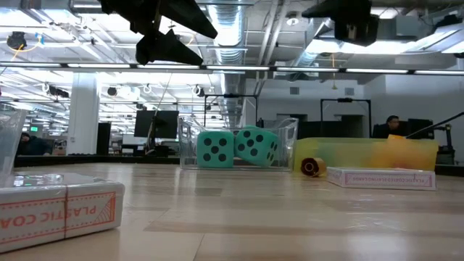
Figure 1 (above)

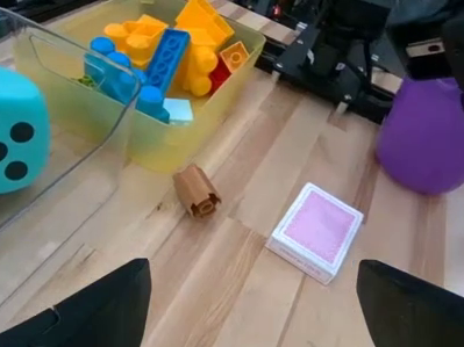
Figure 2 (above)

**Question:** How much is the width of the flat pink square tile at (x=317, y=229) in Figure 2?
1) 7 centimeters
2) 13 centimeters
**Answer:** 1

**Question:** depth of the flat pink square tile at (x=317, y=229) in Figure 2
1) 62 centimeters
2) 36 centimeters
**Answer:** 2

